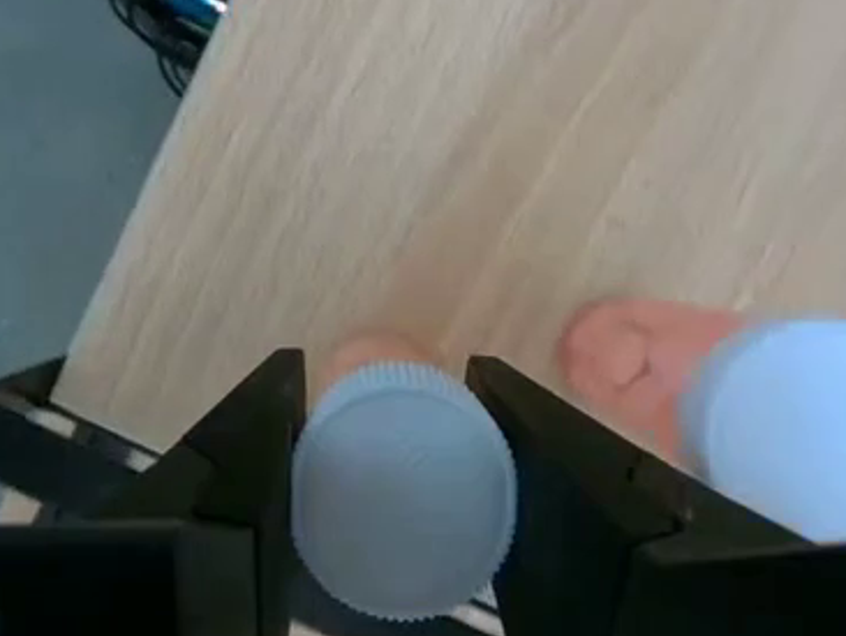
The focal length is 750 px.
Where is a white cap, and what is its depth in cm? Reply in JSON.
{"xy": [403, 486], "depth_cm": 8.3}
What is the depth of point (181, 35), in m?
0.763
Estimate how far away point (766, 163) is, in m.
0.140
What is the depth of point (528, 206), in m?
0.141
